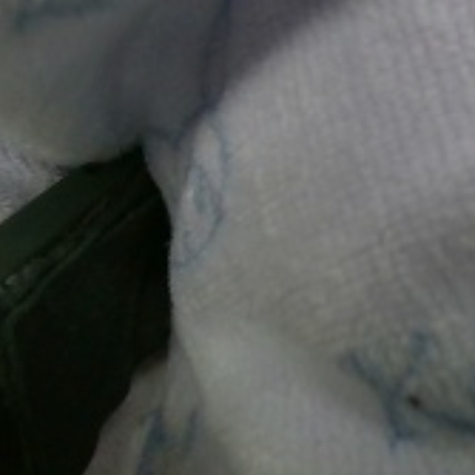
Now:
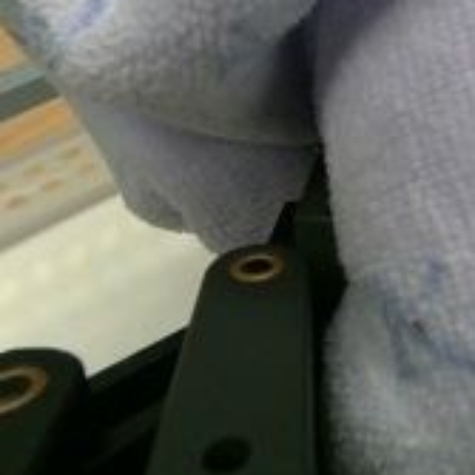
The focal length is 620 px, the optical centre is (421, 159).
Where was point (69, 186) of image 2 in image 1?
out of view
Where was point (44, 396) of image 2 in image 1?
on the gripper
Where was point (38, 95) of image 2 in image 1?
out of view
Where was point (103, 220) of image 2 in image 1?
out of view
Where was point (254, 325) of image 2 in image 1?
on the gripper
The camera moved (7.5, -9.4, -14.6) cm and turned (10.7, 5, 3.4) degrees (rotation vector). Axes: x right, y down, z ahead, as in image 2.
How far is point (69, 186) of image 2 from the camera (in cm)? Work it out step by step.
In image 1: out of view, so can't triangulate
Estimated depth ~ 26.6 cm
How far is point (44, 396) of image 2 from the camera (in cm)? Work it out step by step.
In image 1: it moves with the camera, so can't triangulate
Estimated depth ~ 6.0 cm
